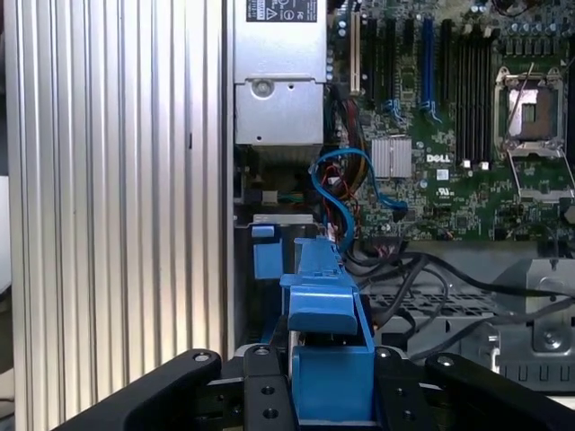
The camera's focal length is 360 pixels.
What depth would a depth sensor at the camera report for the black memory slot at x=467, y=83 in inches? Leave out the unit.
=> 15.4
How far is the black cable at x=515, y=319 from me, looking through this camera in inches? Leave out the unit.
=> 11.3
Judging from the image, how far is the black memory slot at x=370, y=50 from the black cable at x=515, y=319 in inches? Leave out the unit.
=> 11.8
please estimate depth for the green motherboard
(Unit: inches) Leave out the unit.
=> 15.4
